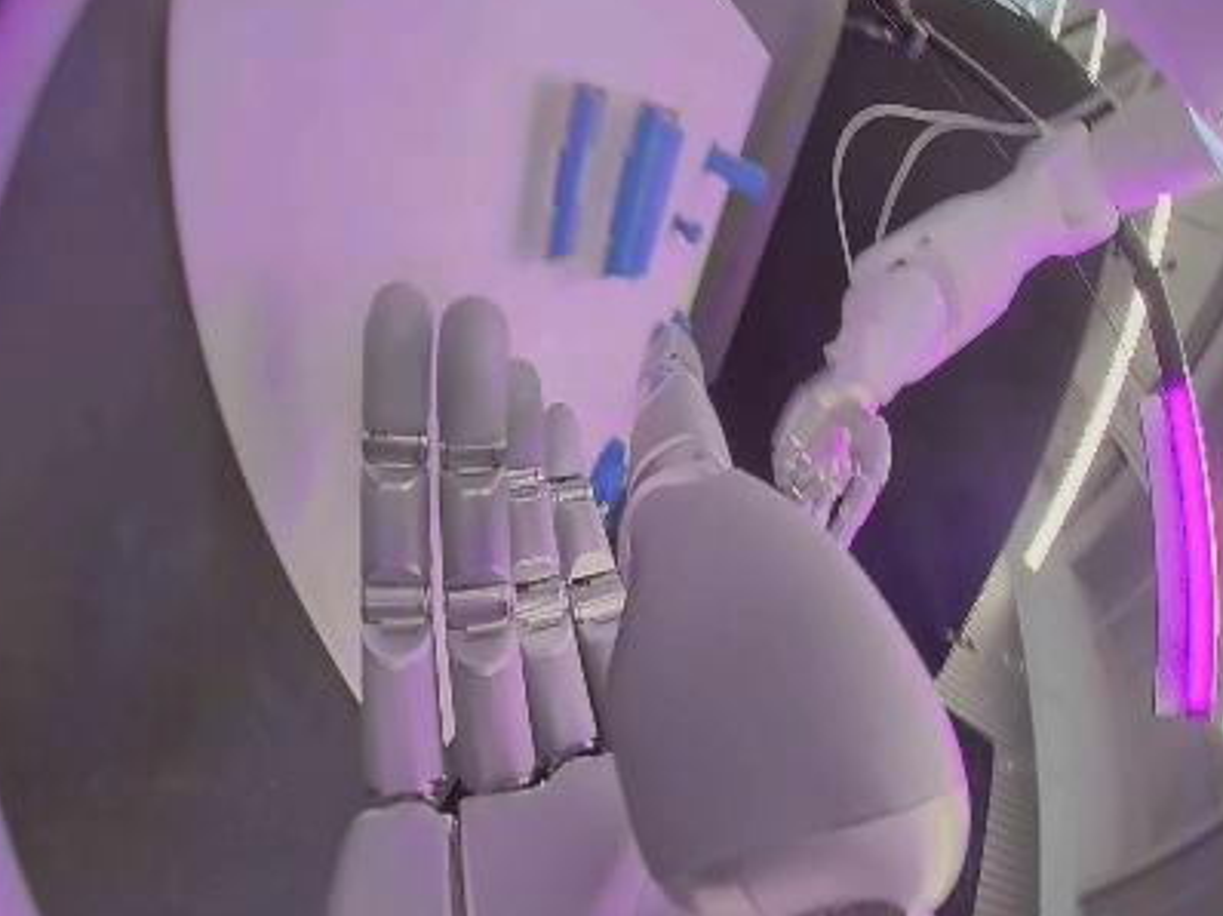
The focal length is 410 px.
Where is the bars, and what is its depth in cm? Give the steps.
Location: (640, 189)
Edges: (622, 275), (663, 111)
Size in pixels = sqrt((663 - 622)**2 + (275 - 111)**2) = 169 px
Actual size ~ 6.4 cm
Distance from the camera = focal length * actual size / size in pixels = 410 * 6.4 / 169 = 15.5 cm
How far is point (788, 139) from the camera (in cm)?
48.6
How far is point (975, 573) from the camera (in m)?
1.021
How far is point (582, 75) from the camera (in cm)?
11.9
